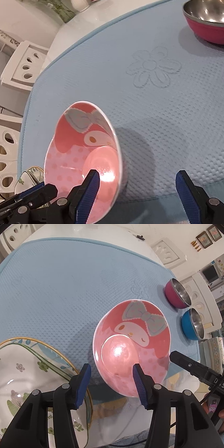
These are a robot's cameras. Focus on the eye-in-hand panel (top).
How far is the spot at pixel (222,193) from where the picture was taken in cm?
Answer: 10.8 centimeters.
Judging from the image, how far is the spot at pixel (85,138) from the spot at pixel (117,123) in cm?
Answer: 5.5 centimeters.
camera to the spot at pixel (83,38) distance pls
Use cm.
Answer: 43.2 centimeters.
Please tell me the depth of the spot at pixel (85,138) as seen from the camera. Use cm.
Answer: 20.9 centimeters.
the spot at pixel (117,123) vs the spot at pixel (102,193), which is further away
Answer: The spot at pixel (117,123).
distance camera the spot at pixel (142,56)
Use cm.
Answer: 25.3 centimeters.
